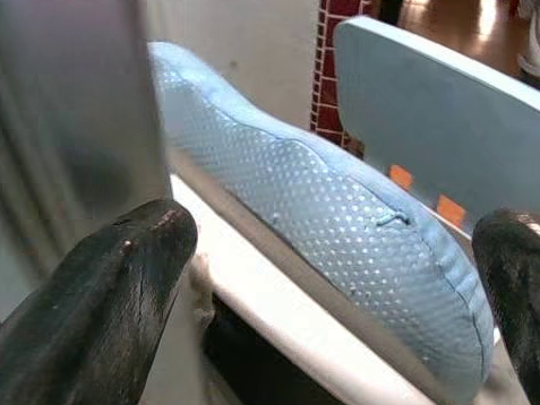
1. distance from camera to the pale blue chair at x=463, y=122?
517 mm.
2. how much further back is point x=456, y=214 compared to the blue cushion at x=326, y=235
314 mm.
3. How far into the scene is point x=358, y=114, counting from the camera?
671 mm.
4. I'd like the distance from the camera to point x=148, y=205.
99 mm.
